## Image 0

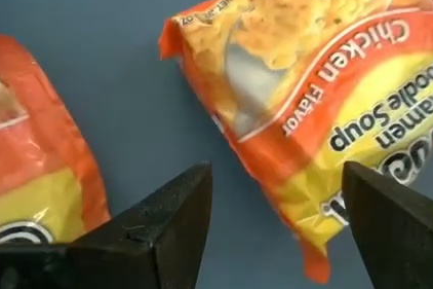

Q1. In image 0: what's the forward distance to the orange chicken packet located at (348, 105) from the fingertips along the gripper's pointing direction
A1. 1.0 inches

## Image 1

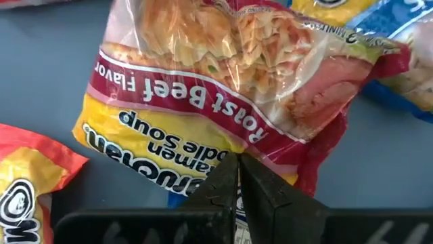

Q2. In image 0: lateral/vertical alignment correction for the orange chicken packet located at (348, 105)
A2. right by 1.1 inches / up by 0.6 inches

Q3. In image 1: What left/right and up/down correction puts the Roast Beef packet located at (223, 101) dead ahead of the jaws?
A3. left by 0.3 inches / up by 1.3 inches

